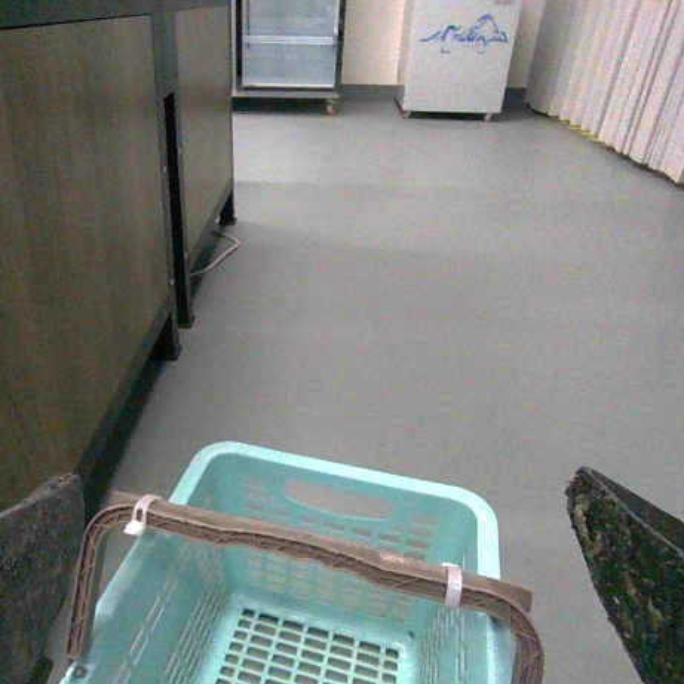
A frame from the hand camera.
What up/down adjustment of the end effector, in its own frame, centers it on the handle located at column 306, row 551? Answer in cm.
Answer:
down 19.8 centimeters
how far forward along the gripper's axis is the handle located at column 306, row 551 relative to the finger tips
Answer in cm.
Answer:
approximately 16.7 centimeters
